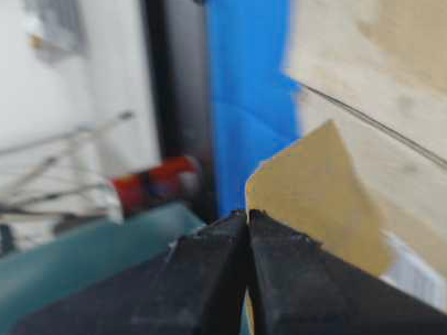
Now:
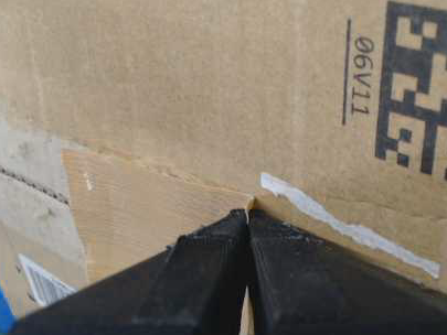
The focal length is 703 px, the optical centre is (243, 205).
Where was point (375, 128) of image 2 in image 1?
out of view
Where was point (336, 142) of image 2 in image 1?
out of view
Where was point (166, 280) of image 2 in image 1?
on the gripper
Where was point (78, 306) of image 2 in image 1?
on the gripper
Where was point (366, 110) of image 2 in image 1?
out of view
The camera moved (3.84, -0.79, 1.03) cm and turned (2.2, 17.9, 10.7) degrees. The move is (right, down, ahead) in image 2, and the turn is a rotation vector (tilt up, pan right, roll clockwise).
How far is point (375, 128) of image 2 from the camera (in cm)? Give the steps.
Match in image 1: out of view, so can't triangulate
Depth by eye ~ 11.9 cm
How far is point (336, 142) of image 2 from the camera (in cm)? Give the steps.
Match in image 1: out of view, so can't triangulate
Depth by eye ~ 12.7 cm
